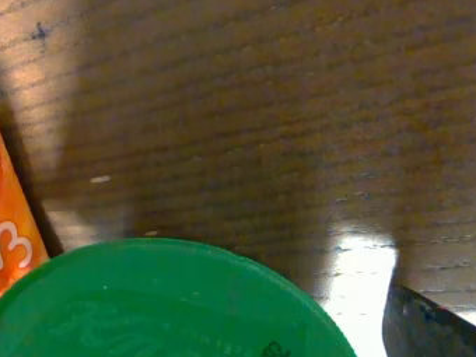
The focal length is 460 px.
Gripper direction (vertical, image) to get away from the green lid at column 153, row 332: down.
to get centred horizontally in the frame, the green lid needs to go right.
